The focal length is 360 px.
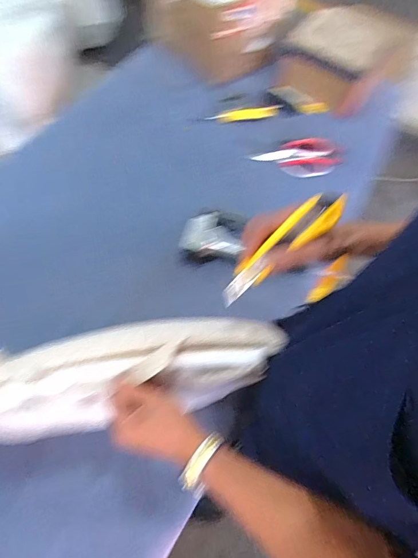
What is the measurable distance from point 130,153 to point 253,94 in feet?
1.193

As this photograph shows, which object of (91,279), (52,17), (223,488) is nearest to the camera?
(223,488)

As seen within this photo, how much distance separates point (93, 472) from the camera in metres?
0.540

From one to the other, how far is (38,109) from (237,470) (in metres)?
2.037

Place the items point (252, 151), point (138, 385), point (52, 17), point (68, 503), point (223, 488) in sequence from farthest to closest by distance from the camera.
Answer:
point (52, 17)
point (252, 151)
point (68, 503)
point (138, 385)
point (223, 488)

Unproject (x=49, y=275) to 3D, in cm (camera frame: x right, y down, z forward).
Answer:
(-34.9, -0.7, 78.2)

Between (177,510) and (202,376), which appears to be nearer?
(202,376)

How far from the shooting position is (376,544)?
296mm

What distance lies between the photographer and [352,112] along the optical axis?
3.102ft

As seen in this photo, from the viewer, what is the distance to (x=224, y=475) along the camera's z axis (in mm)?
369

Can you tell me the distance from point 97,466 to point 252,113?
84.6 centimetres

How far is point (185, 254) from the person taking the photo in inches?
27.66

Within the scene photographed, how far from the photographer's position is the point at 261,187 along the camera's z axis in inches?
33.94

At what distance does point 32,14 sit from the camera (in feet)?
5.282

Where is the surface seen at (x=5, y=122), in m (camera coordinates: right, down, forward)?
(-0.993, -0.764, 1.744)

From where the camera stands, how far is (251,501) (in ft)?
1.130

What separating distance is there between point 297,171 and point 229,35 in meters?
0.375

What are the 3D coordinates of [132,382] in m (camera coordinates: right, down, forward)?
(-0.093, 0.125, 0.433)

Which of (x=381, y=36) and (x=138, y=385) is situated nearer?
(x=138, y=385)

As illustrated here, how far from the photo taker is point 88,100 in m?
0.957

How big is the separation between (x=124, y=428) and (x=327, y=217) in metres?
0.326

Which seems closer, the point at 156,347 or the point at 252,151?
the point at 156,347

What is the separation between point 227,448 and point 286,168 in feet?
2.192
